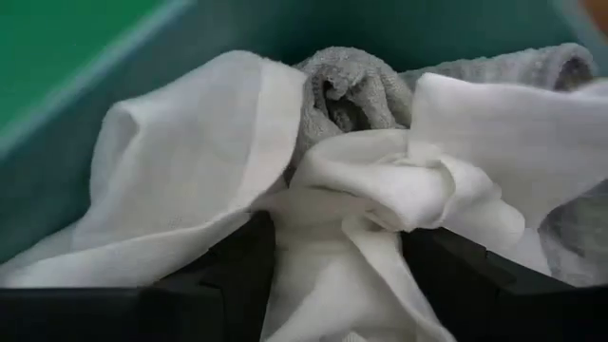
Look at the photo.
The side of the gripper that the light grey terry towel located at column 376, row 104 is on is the right.
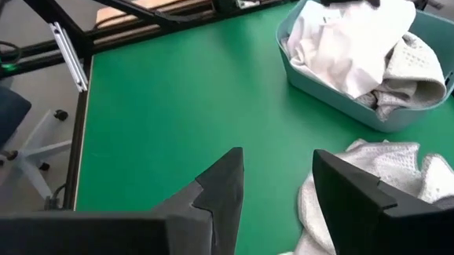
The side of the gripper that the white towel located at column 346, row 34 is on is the right.
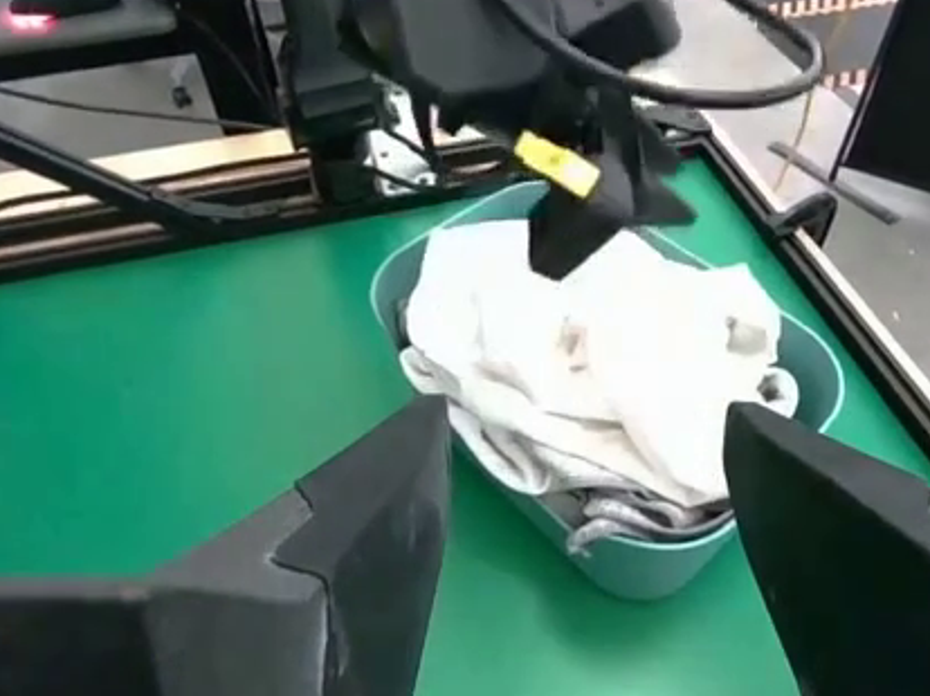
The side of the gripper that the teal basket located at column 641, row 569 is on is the right.
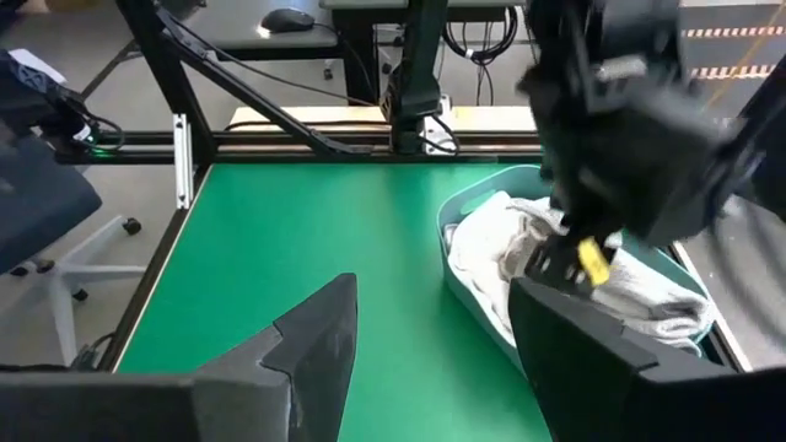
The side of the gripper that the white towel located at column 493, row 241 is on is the right.
